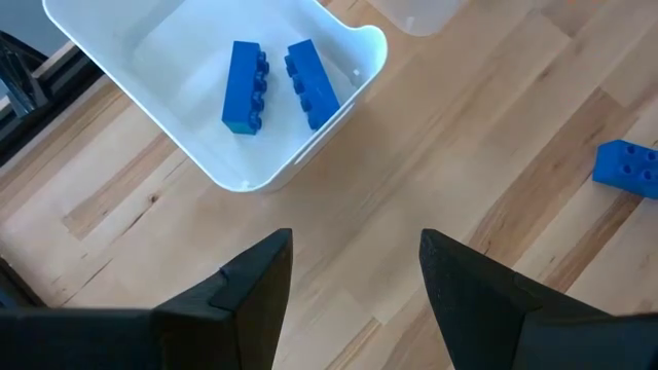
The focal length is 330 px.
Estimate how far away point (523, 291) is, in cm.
6.6
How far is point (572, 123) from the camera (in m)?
0.282
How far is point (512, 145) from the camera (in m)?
0.279
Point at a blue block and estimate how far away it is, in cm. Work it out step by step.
Pixel: (312, 83)
Edges: (295, 90), (327, 77)
Size in pixels = sqrt((327 - 295)^2 + (90 - 77)^2) = 35 px
Real size ≈ 2.7 cm
Distance from the camera = focal length * real size / size in pixels = 330 * 2.7 / 35 = 25.5 cm
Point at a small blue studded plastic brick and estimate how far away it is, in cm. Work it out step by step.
Pixel: (627, 160)
Edges: (623, 188), (636, 145)
Size in pixels = sqrt((636 - 623)^2 + (188 - 145)^2) = 45 px
Real size ≈ 3.5 cm
Distance from the camera = focal length * real size / size in pixels = 330 * 3.5 / 45 = 25.7 cm
